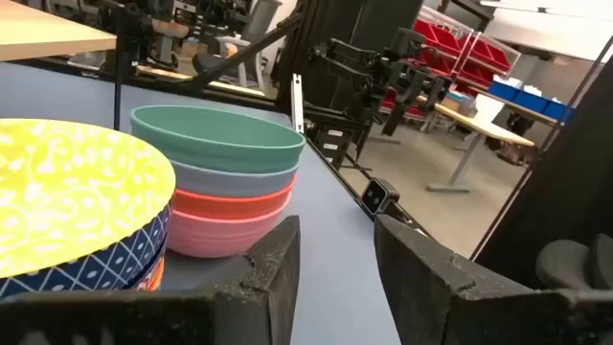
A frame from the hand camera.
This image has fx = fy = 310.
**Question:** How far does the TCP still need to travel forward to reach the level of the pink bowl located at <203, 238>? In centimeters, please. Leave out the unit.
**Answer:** 13.1

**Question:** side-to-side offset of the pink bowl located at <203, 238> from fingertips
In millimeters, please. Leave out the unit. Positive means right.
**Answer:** -100

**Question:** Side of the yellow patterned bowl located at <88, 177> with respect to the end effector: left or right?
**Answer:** left

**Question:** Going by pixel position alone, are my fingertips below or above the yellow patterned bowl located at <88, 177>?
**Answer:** below

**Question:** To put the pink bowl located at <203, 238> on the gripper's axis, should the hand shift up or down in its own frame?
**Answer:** down

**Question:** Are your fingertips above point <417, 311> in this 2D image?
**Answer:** yes

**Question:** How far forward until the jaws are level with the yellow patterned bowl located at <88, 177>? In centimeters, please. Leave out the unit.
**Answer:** 7.6

